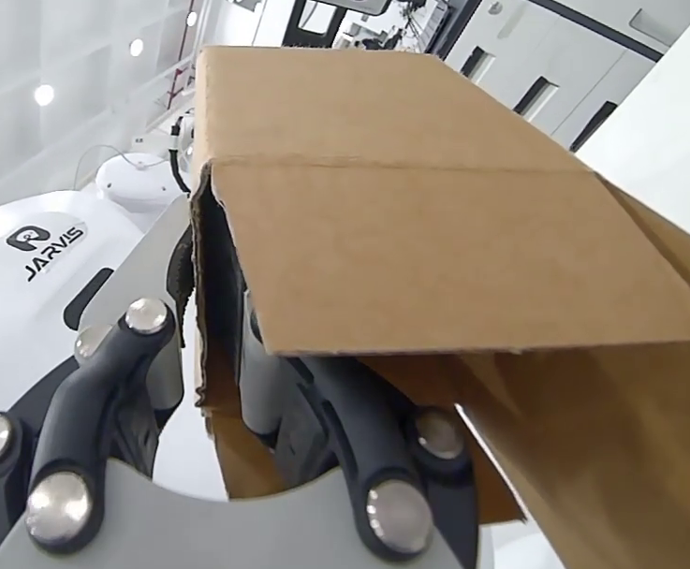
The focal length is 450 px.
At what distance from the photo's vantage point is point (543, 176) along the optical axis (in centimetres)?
9.7

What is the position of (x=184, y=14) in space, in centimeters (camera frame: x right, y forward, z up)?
(-214.6, 535.9, 365.4)

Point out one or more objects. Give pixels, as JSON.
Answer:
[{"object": "carton", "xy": [408, 230]}]

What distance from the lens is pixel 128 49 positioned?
15.146 ft

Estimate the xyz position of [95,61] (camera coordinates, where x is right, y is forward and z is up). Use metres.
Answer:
(-2.722, 4.197, 2.413)

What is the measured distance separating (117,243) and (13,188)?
187.96 inches

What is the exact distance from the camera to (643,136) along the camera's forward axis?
604mm

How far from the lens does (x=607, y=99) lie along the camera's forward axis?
93.0cm

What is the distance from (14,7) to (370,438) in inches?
183.24

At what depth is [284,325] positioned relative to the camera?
0.071 meters

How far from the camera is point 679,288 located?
8.3cm

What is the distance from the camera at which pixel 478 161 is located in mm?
100

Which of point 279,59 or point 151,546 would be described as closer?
point 151,546

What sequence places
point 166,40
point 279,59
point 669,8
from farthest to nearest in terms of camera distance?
point 166,40 > point 669,8 > point 279,59

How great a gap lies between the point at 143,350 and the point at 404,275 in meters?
0.048

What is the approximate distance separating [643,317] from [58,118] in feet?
17.372

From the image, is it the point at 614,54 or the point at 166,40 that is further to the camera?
the point at 166,40

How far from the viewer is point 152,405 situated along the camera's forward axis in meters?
0.083
